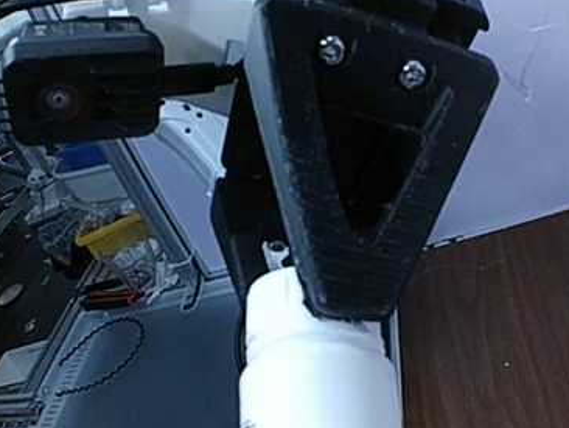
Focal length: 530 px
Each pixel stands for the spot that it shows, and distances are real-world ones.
What distance separates pixel column 363, row 372 from pixel column 258, row 259?

around 69 mm

What distance separates pixel column 44, row 185 from pixel column 420, row 294?

around 917 mm

What distance separates pixel column 258, row 220 from pixel column 27, row 358?

around 1296 mm

What's the camera's distance to pixel column 420, row 294?

around 574 mm

